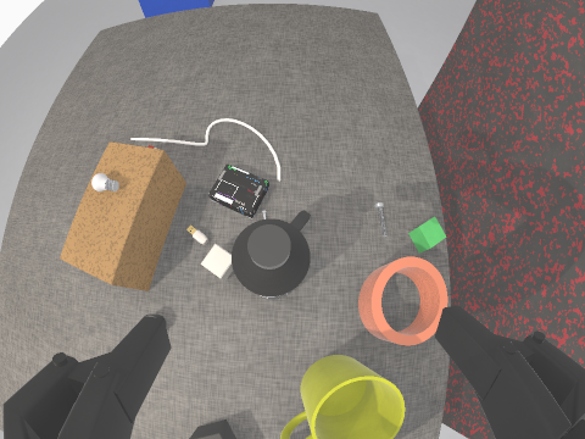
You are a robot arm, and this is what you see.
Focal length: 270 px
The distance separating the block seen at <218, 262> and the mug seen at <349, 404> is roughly 0.232 meters.
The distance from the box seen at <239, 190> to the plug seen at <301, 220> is 0.085 meters.
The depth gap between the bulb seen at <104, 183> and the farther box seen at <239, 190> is 0.094 meters.
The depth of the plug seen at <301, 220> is 0.325 meters.
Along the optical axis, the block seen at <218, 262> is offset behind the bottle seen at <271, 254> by 0.106 meters.
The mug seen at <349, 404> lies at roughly 0.265 meters from the camera.
